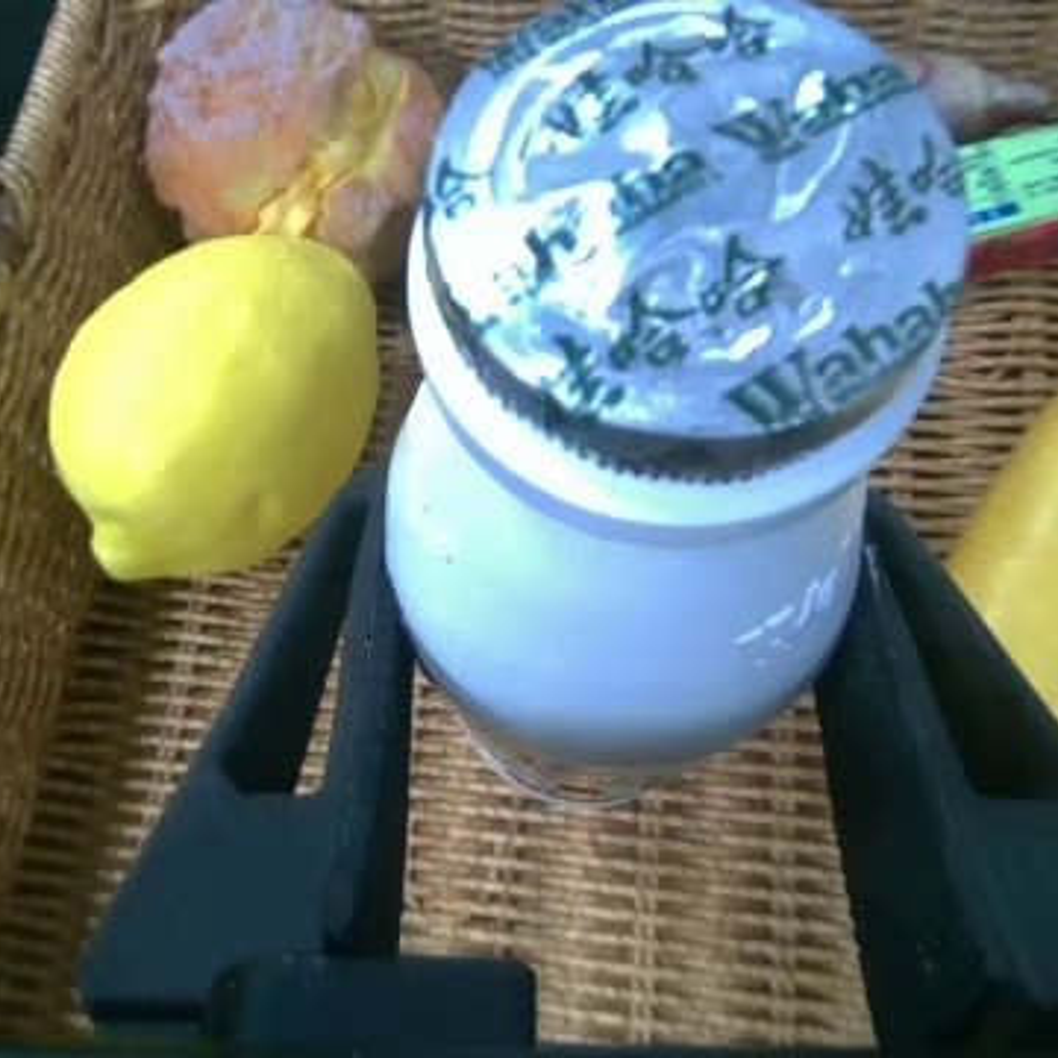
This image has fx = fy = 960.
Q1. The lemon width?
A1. 70 mm

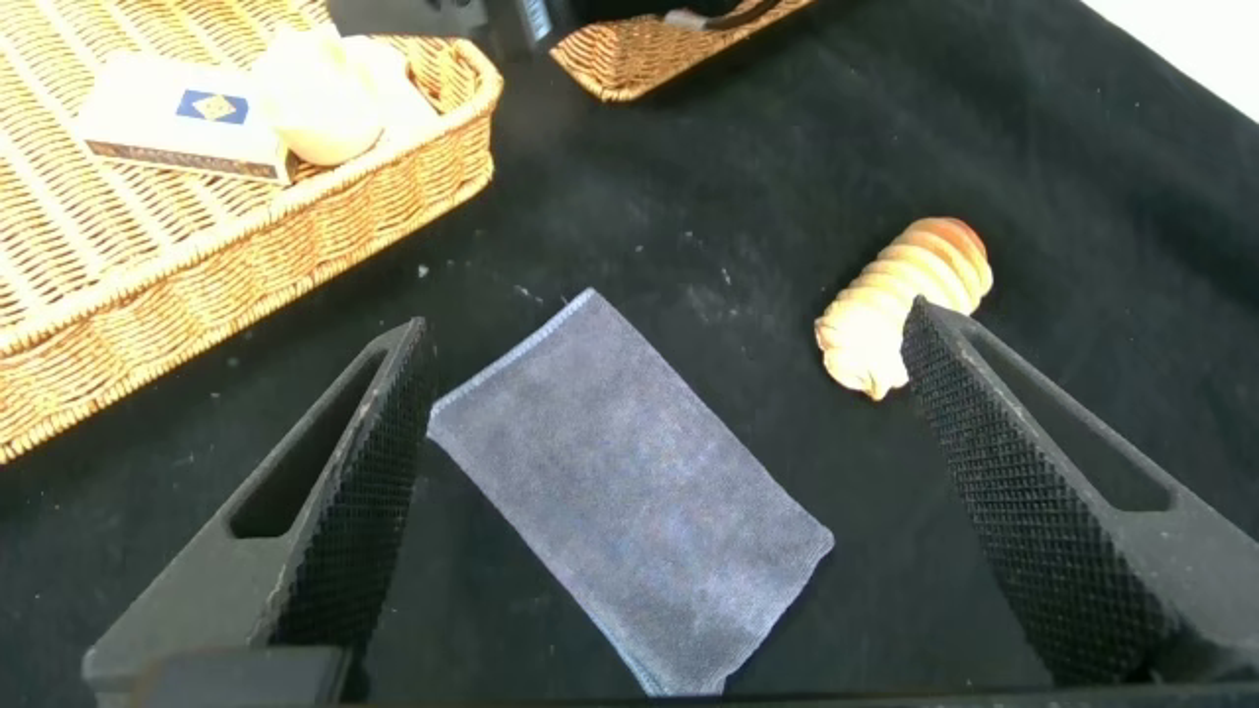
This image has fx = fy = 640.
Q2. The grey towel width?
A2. 113 mm

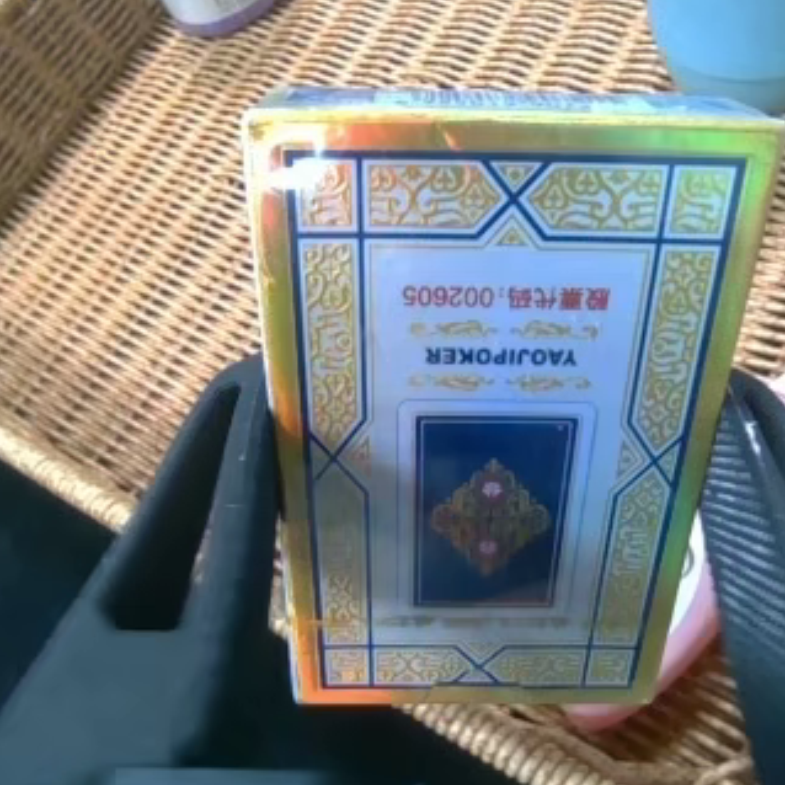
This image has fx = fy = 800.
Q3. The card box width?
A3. 66 mm

